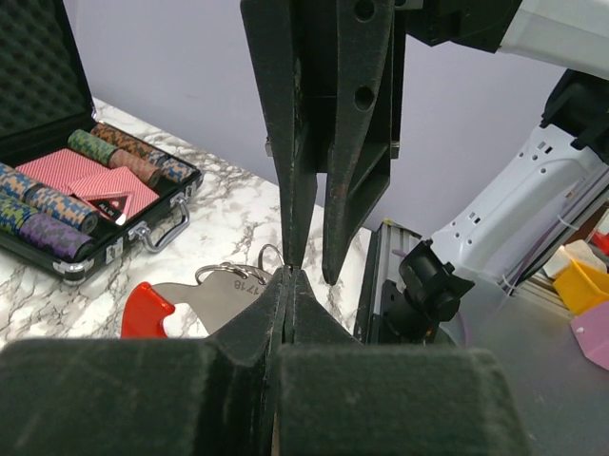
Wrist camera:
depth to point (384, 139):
18.9 centimetres
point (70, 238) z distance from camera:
40.5 centimetres
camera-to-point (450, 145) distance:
70.2 centimetres
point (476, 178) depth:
72.3 centimetres
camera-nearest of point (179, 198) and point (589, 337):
point (179, 198)
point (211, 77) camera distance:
73.3 centimetres
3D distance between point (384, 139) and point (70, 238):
37.3 centimetres
